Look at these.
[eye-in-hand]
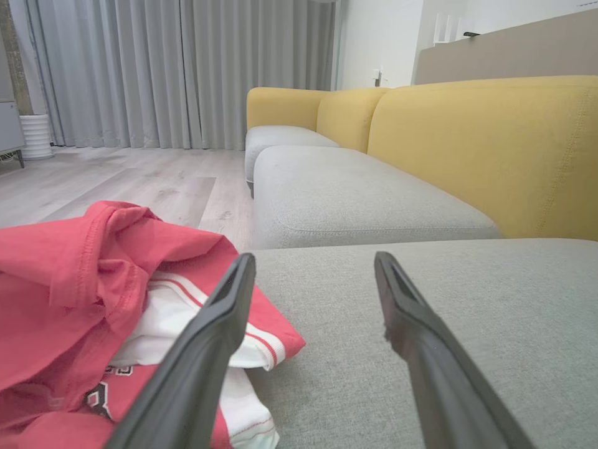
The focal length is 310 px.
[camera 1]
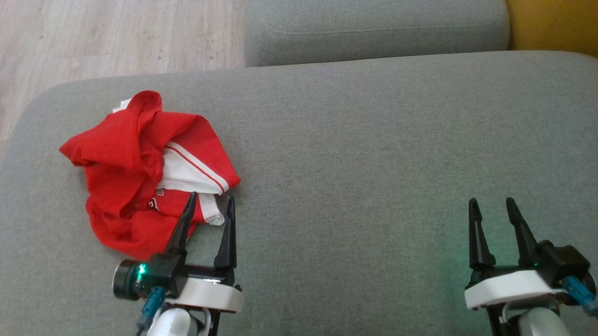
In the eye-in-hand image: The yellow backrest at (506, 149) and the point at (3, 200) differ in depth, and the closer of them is the yellow backrest at (506, 149).
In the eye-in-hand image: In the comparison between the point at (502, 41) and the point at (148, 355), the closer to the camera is the point at (148, 355).
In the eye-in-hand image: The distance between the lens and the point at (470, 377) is 6.0cm.
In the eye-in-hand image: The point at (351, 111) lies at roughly 186.8cm from the camera.
